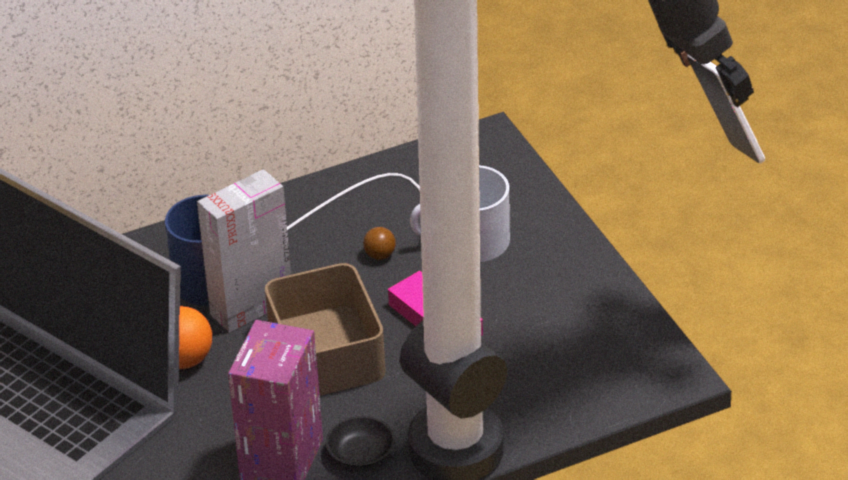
Input: The ball at column 379, row 243: less than 8 ft from camera? Return a boolean.
Output: False
Input: Judging from the image, how far is the ball at column 379, row 243 from the box at column 243, row 247?
Output: It comes to 0.7 ft.
Input: Between the bowl at column 360, row 441 and the phone at column 727, row 111, what's the distance?
Output: About 1.8 ft, straight-line.
Input: How much distance separates the camera from the phone at column 727, row 111?
Output: Close to 9.8 ft.
